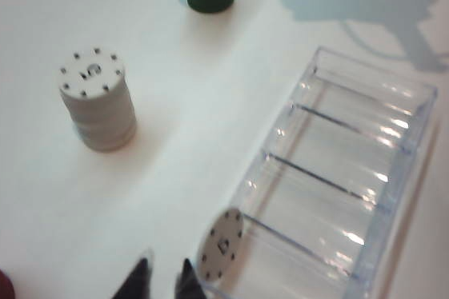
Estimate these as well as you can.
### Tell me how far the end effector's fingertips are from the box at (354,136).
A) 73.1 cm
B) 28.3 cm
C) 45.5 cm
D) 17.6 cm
D)

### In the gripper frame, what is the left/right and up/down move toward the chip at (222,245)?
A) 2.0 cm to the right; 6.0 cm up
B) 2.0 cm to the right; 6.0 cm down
B)

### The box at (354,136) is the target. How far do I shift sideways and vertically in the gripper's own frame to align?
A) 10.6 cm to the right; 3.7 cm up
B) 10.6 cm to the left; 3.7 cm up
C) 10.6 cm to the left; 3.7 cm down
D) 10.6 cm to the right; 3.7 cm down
D)

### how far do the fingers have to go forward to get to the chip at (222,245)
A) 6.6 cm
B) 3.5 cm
A)

